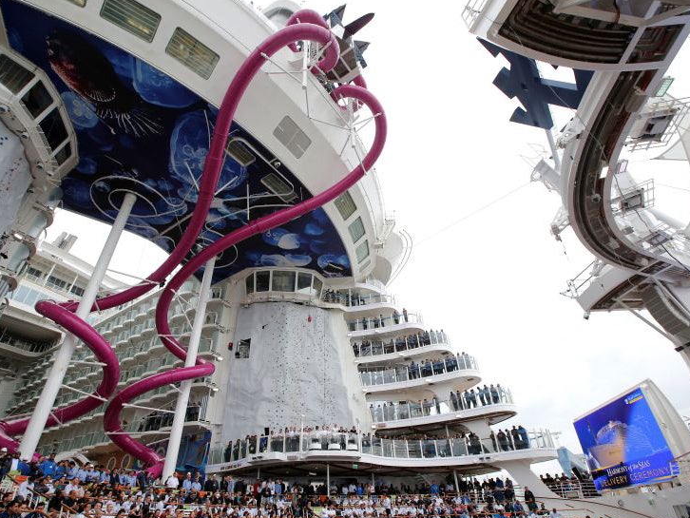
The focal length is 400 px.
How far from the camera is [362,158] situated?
22.0 m

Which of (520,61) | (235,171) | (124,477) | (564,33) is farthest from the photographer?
(235,171)

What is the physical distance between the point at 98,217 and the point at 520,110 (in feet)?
74.5

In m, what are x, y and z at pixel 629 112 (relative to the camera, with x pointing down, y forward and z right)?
(-4.06, 11.21, 7.88)

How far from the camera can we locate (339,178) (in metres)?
20.9

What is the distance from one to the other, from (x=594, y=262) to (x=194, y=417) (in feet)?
78.8

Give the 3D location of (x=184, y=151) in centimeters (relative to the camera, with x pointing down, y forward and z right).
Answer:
(-517, 1896, -772)

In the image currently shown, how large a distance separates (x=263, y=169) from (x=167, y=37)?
691 cm

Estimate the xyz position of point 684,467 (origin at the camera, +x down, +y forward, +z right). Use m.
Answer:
(7.96, 15.51, 12.98)

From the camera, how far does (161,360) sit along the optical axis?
1135 inches

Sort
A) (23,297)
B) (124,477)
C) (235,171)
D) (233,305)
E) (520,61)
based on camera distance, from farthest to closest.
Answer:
(23,297), (233,305), (235,171), (124,477), (520,61)

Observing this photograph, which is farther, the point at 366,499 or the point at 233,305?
the point at 233,305

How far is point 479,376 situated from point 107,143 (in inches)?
978

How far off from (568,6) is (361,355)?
84.9 feet

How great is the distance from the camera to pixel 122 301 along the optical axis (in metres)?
20.3

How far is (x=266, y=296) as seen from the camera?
28.1 m

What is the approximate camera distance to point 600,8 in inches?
305

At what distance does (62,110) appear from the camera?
1709 centimetres

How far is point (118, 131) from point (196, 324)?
10112 mm

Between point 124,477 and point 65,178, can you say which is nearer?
point 124,477

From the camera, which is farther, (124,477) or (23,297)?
(23,297)

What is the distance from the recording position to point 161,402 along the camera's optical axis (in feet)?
92.7

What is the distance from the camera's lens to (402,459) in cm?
2136
